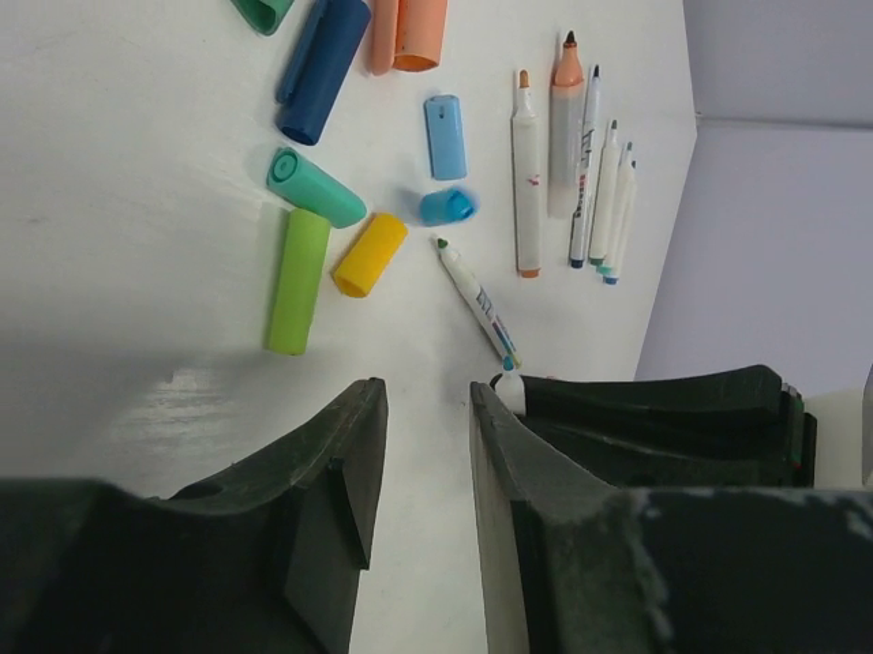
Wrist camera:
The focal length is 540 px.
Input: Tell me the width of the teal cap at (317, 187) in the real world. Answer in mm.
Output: 12mm.
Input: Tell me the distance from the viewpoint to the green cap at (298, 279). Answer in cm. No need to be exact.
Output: 15cm.
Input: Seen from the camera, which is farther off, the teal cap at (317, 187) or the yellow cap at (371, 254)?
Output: The yellow cap.
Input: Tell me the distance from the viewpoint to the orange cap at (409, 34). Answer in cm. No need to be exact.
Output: 16cm.
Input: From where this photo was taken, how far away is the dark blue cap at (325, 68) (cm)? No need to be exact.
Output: 14cm.
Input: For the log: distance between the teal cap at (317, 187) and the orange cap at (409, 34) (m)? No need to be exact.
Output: 0.05m.
